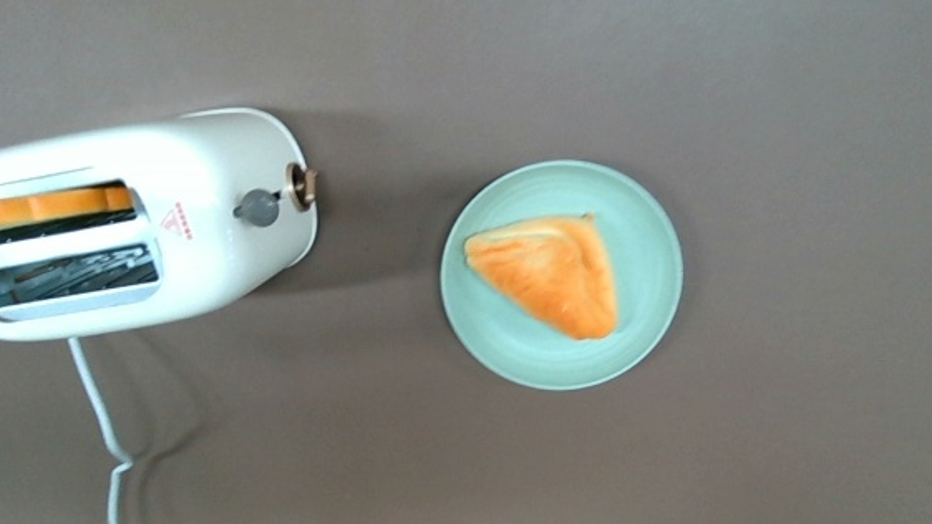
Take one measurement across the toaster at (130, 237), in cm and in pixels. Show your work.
Actual size ≈ 12.8 cm
Opposite edges: (111, 128), (146, 325)
Size in the image = √((146 − 111)² + (325 − 128)²) = 200 px
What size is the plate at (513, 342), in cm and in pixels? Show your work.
Actual size ≈ 20.2 cm
Opposite edges: (441, 275), (682, 275)
Size in the image = 682 − 441 = 241 px
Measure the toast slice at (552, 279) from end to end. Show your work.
Actual size ≈ 10.2 cm
Opposite edges: (492, 287), (613, 272)
Size in the image = √((613 − 492)² + (287 − 272)²) = 122 px
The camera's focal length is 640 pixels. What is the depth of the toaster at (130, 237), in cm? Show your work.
Distance from the camera = focal length × actual size / size in the image = 640 × 12.8 / 200 = 41.0 cm
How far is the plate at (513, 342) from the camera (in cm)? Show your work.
Distance from the camera = focal length × actual size / size in the image = 640 × 20.2 / 241 = 53.6 cm
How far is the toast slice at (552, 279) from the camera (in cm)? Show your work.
Distance from the camera = focal length × actual size / size in the image = 640 × 10.2 / 122 = 53.5 cm
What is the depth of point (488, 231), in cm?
54.0
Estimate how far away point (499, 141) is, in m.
0.522
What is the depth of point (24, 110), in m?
0.547
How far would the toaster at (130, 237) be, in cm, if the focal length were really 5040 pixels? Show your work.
Distance from the camera = focal length × actual size / size in the image = 5040 × 12.8 / 200 = 322.6 cm
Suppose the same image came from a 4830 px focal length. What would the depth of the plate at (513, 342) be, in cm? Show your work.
Distance from the camera = focal length × actual size / size in the image = 4830 × 20.2 / 241 = 404.8 cm
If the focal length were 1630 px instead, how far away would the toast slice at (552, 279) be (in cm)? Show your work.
Distance from the camera = focal length × actual size / size in the image = 1630 × 10.2 / 122 = 136.3 cm
